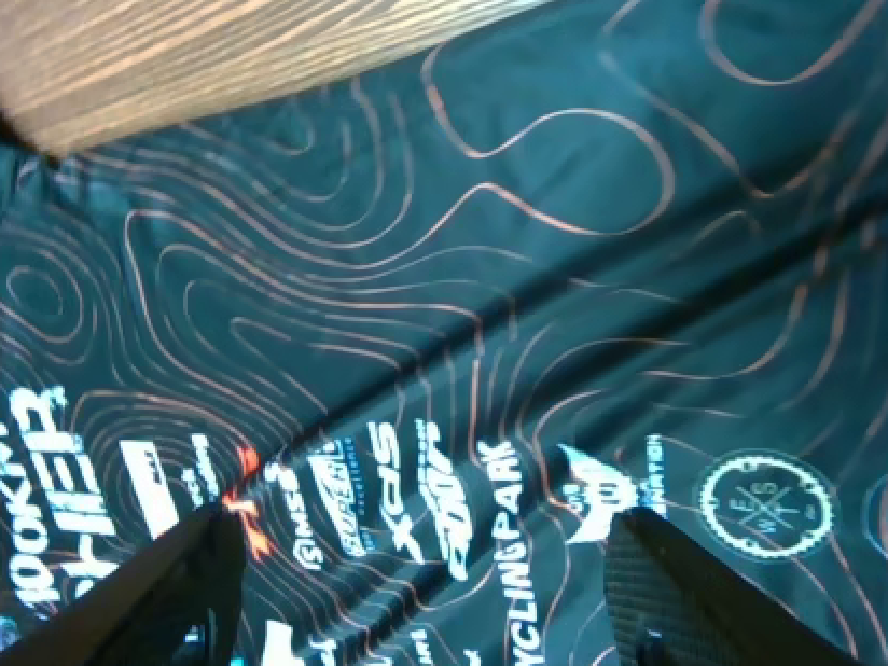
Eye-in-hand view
In the pointing direction, the distance still to close between the jaws and the fabric at pixel (667, 255) is 5.6 inches.
To bring the tool in line with the fabric at pixel (667, 255), nudge it right.
